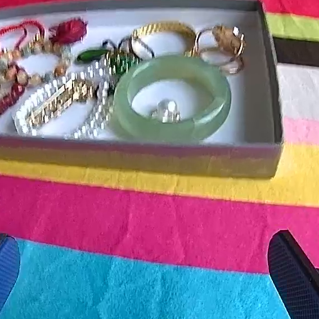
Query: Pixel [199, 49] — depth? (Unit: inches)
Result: 10.9 inches.
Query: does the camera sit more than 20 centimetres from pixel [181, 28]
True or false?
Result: True.
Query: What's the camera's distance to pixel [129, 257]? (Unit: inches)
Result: 7.0 inches.
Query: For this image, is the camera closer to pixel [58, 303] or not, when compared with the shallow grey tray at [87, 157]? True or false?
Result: True.
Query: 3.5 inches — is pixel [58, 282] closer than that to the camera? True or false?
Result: False.
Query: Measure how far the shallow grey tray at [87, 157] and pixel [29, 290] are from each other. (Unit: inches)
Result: 3.4 inches.
